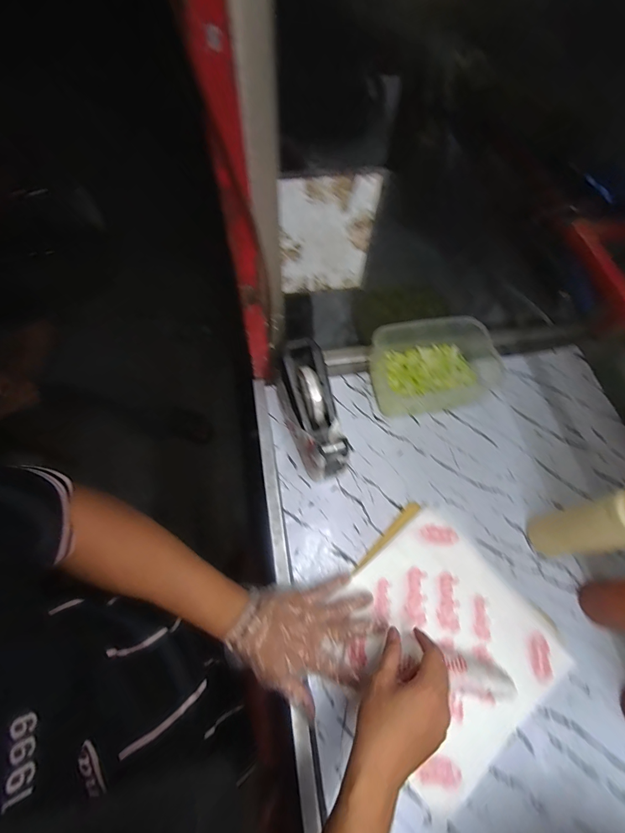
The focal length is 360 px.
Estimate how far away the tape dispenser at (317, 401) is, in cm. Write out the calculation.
Edge pixels: (290, 341), (330, 478)
True size ≈ 22.2 cm
Size in the image = √((330 − 290)² + (478 − 341)²) = 143 px
Depth = focal length × true size ÷ size in the image = 360 × 22.2 ÷ 143 = 55.9 cm
